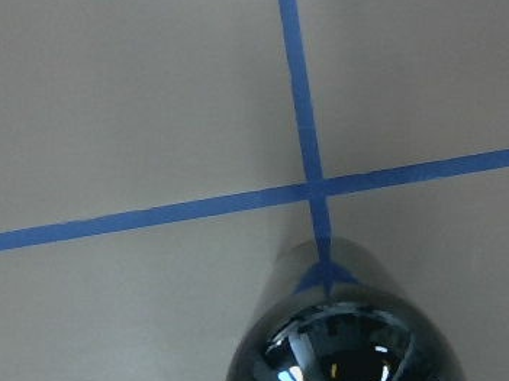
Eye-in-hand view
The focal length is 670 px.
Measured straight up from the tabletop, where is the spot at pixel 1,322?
0.0 centimeters

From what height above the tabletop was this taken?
37.4 centimeters

